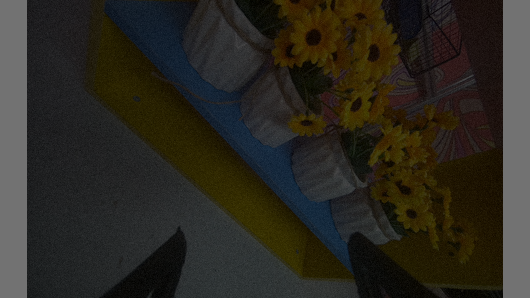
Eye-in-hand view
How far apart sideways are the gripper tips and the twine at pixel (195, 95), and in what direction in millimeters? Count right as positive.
-73
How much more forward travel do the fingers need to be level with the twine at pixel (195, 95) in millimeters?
114
